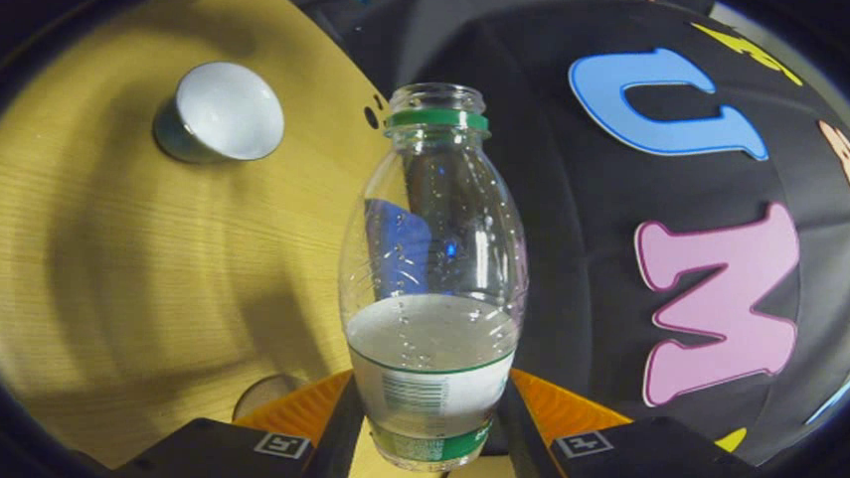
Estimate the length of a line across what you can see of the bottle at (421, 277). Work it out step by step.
True size ~ 6.0 cm
Edges: (339, 277), (527, 277)
Size in the image = 527 - 339 = 188 px
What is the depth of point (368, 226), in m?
0.10
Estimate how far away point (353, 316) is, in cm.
10.3
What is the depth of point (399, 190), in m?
0.09
